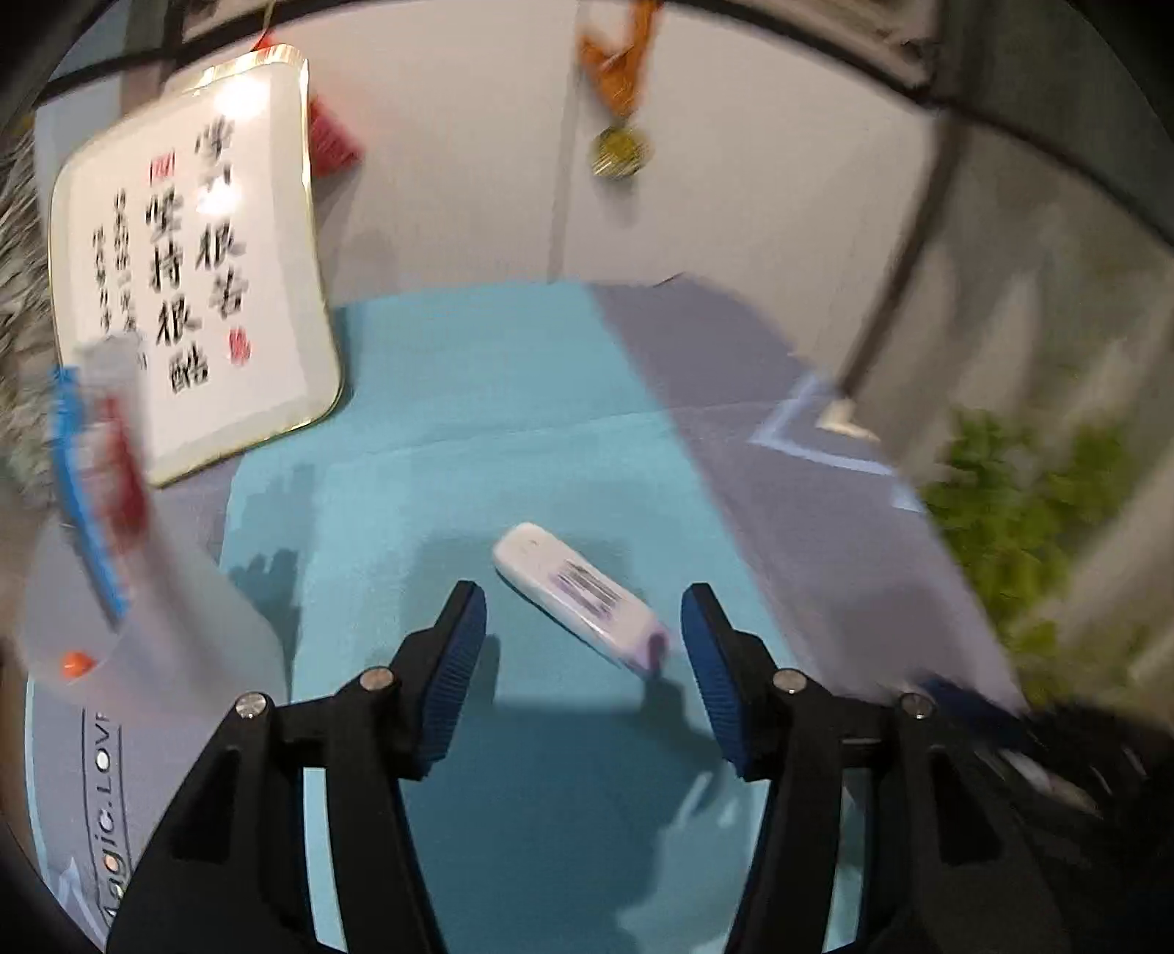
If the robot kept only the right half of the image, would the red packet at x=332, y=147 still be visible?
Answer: no
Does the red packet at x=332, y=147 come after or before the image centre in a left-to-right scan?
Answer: before
